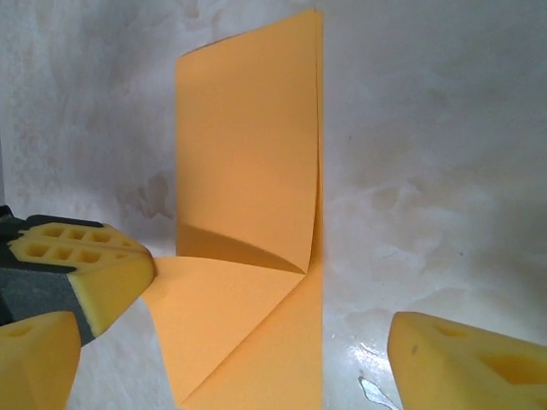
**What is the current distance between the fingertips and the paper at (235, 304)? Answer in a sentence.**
The paper at (235, 304) sits 3.3 inches from the gripper's fingertips.

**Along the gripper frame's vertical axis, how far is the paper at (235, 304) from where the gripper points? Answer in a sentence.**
The TCP, moving up or down in the gripper's own frame to center on the paper at (235, 304), needs to go 2.1 inches down.

